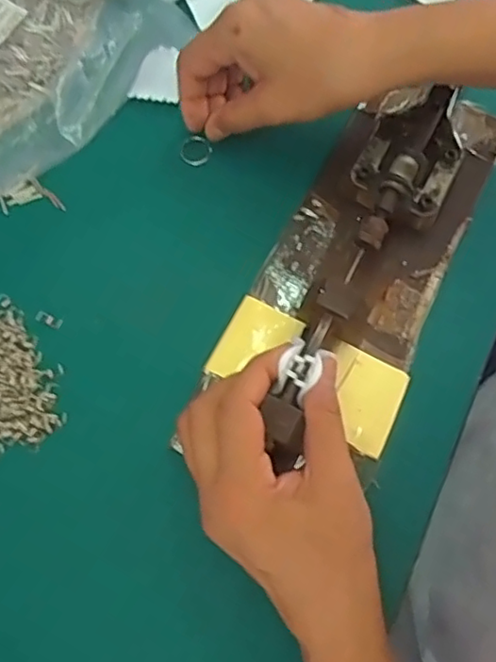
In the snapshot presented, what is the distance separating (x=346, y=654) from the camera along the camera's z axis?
292 millimetres

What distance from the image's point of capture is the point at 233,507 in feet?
0.926

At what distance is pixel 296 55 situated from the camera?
1.022 ft

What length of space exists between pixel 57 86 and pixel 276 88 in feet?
0.544

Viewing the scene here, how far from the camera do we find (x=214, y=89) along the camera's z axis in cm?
38.1

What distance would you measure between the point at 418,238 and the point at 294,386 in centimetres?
13.3

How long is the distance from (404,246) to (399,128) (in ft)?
0.240

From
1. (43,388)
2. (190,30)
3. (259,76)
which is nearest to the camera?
(259,76)

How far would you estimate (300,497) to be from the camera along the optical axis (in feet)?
0.958

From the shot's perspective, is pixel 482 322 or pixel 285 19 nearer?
pixel 285 19

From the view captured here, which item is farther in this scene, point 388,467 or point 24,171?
point 24,171

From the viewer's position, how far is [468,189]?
38.5 centimetres

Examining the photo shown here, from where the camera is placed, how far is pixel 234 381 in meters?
0.306

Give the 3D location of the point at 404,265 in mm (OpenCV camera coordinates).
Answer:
(96, -40, 373)

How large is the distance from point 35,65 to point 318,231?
220 mm

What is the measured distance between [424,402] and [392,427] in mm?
25

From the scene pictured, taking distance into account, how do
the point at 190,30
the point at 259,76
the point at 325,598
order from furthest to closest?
1. the point at 190,30
2. the point at 259,76
3. the point at 325,598

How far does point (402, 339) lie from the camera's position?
1.197 feet

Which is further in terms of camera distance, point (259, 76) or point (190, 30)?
point (190, 30)

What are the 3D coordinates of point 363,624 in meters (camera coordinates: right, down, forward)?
(0.053, 0.132, 0.293)

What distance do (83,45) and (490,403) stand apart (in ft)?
1.284

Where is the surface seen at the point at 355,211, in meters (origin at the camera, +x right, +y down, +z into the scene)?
(0.067, -0.075, 0.382)

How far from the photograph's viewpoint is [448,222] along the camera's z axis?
380 mm
